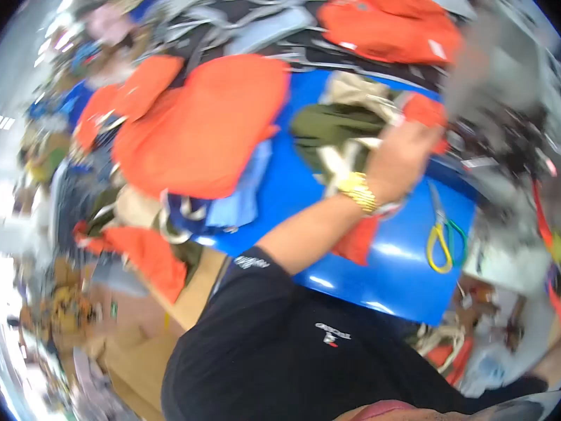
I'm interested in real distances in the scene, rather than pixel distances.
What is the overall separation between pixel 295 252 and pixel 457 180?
402 millimetres

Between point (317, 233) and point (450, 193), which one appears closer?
point (317, 233)

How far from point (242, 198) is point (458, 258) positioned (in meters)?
0.499

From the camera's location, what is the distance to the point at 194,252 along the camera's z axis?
0.634m

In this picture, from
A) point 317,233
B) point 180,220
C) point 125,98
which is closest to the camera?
point 317,233

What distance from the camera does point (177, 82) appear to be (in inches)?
25.64

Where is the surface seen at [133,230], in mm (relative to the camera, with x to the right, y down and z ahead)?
(-522, 66, 635)

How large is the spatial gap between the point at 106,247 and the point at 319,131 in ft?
2.899

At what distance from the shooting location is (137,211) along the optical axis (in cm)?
59.6

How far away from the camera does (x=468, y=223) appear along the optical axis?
36.4cm

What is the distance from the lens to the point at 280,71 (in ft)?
1.360

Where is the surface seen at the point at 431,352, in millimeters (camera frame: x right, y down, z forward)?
(641, 594, 595)

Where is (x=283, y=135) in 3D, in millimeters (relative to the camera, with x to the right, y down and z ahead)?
(6, -169, 471)

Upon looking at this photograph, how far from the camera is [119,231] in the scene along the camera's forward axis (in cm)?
64.5

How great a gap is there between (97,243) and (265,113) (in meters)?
0.780

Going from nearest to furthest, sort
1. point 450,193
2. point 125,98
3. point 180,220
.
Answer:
point 450,193
point 180,220
point 125,98

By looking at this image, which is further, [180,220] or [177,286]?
[177,286]

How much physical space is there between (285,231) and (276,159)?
204mm

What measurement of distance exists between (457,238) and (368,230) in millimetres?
230

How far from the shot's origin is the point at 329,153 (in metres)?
0.416

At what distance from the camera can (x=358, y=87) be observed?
349 millimetres

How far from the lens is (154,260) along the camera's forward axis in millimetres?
665

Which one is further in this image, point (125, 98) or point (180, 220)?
point (125, 98)
